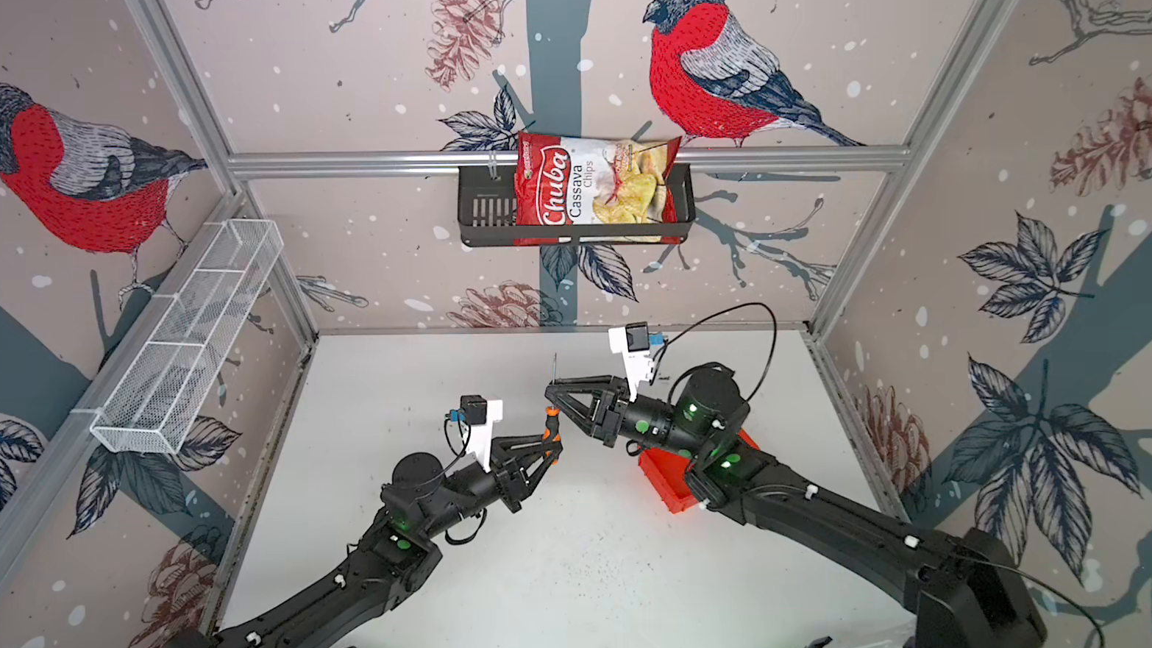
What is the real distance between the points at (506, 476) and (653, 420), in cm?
18.8
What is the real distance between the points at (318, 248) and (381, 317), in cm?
21.0
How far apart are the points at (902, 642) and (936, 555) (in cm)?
12.1
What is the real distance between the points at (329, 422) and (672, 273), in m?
0.79
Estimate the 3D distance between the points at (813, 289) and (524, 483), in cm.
89.5
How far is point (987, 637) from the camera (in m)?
0.42
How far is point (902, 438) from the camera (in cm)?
99.7
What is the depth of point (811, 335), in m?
1.26
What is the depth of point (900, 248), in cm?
99.9
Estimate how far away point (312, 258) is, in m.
1.12
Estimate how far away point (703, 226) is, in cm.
108.8
